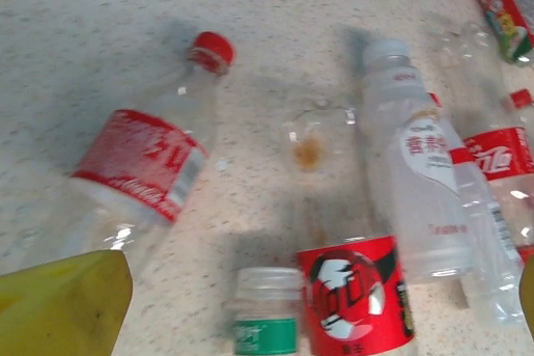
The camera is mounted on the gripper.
[request] In the frame, is the green-labelled bottle @ x=264, y=324 to the right or to the left of the red-labelled bottle @ x=358, y=303?
a. left
b. right
[reply] a.
[request] which way vertically in the image should the gripper go to move toward the green-labelled bottle @ x=264, y=324, down or up?
a. up
b. down
[reply] b.
[request] As seen in this image, should the gripper go down or up to get clear of the red-labelled bottle @ x=358, y=303?
a. up
b. down
[reply] a.
